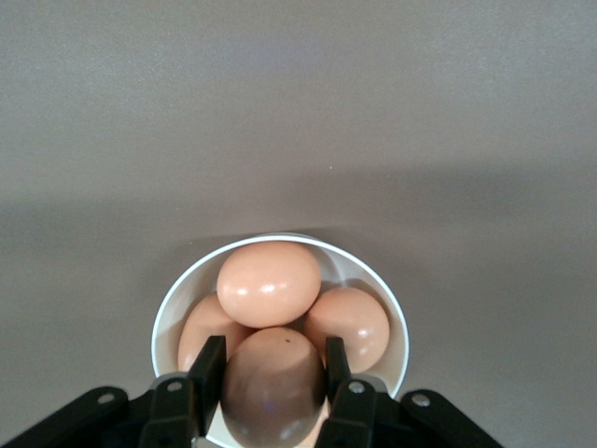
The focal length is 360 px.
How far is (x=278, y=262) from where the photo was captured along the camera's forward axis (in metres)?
0.159

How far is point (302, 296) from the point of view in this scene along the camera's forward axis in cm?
16.2

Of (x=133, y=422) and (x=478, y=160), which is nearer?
(x=133, y=422)

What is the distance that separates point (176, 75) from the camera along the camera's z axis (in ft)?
0.585

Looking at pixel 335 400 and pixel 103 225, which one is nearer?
pixel 335 400

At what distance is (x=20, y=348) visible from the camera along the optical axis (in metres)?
0.216

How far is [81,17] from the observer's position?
171 millimetres

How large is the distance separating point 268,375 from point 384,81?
14.8 cm

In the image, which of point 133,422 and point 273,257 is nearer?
point 133,422

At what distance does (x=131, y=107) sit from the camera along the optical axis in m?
0.182

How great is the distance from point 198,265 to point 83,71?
0.113m

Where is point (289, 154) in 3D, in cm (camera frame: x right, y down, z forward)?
(-0.6, -3.7, 19.0)

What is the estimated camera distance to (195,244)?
201mm

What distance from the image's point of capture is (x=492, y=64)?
0.592 ft

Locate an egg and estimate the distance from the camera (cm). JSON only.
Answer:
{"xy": [273, 385], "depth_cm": 13.4}

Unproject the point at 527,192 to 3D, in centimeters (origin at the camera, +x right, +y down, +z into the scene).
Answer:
(12.5, -1.8, 19.8)

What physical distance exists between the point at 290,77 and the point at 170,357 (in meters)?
0.149

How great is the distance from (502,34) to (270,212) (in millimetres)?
147
